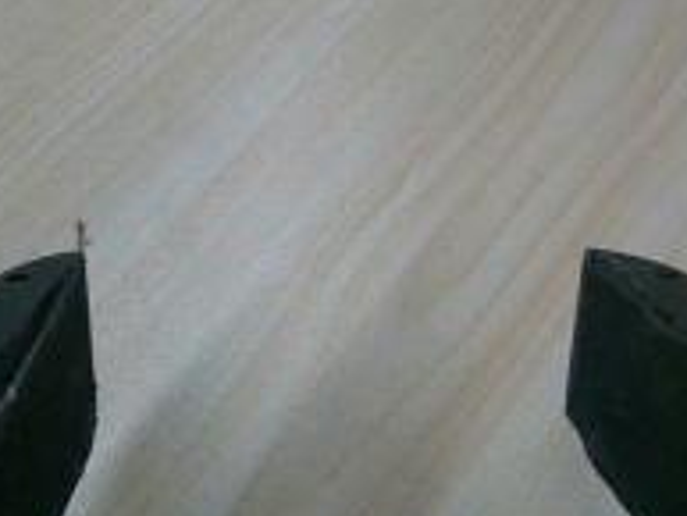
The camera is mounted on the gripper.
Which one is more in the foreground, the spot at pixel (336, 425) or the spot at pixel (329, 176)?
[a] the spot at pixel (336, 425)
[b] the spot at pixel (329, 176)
a
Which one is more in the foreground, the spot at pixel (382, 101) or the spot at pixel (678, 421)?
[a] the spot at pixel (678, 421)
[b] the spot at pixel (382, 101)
a
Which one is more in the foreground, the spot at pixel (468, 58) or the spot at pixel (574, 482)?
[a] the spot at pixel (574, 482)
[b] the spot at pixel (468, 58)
a
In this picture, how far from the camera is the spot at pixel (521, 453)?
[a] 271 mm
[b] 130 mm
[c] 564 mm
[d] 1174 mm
b
